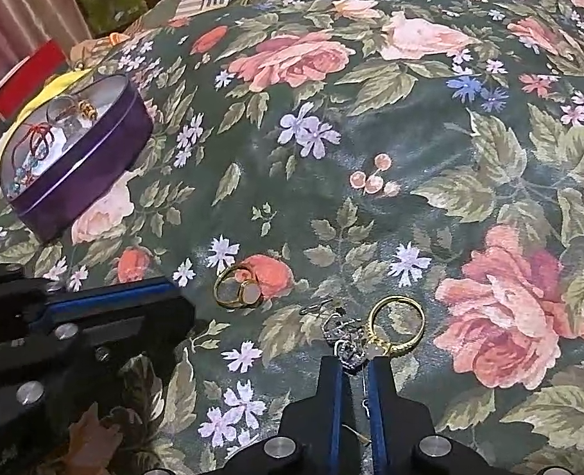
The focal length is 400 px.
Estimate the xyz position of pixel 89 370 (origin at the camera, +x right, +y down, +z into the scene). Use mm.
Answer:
(-59, 36, 98)

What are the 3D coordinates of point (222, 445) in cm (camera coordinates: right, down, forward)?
(-2.4, 6.6, 11.4)

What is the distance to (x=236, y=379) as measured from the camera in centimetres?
12.6

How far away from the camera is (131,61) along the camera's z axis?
0.280 meters

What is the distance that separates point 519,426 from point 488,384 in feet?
0.056

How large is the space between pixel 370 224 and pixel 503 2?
0.287 meters

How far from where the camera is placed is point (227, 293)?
0.490ft

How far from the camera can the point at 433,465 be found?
0.216ft

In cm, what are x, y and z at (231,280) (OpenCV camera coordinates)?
(-2.3, 1.6, 15.3)

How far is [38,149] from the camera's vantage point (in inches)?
8.26

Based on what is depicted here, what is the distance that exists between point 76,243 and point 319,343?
13.7 centimetres

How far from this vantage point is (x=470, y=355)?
110mm

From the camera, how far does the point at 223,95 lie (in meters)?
0.191

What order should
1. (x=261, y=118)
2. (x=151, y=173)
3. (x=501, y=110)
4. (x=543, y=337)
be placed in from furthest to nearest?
(x=151, y=173) > (x=261, y=118) > (x=501, y=110) > (x=543, y=337)

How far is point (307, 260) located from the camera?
14.9 centimetres

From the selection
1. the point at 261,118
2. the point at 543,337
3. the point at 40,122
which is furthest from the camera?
the point at 40,122

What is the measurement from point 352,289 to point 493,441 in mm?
71

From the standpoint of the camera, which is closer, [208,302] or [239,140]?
[208,302]

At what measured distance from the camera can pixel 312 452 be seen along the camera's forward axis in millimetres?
76

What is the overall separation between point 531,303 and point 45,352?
0.478 ft

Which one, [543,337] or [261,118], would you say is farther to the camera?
[261,118]

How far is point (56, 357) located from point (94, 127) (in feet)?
0.438

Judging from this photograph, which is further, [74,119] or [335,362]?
[74,119]
